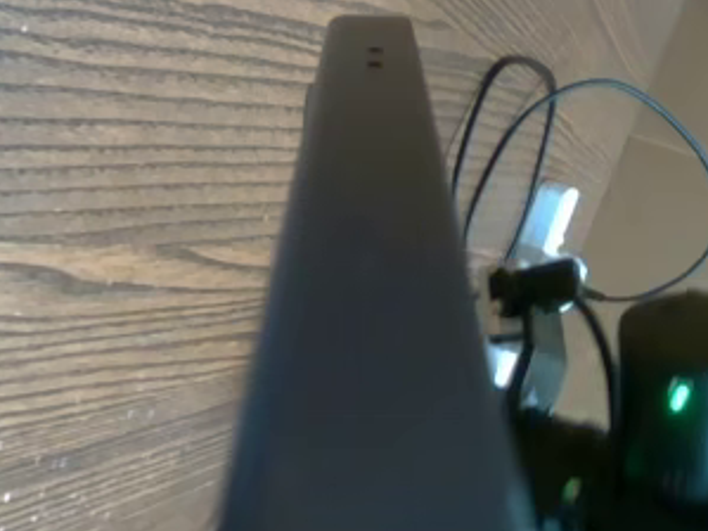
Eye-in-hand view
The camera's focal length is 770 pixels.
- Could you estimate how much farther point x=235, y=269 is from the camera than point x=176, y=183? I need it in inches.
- Around 2.0 in deeper.
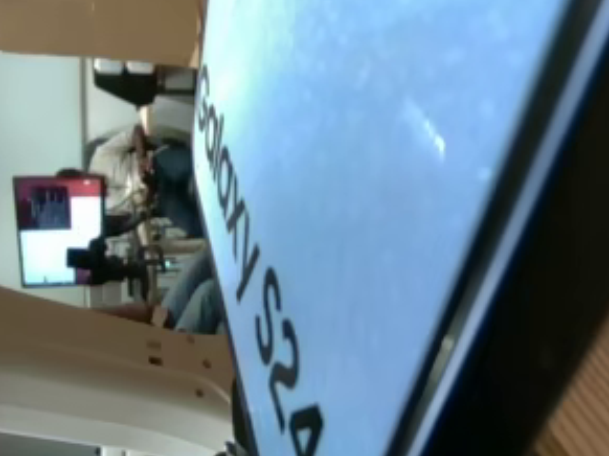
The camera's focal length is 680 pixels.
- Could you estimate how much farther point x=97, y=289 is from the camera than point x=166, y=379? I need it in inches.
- Around 88.5 in deeper.
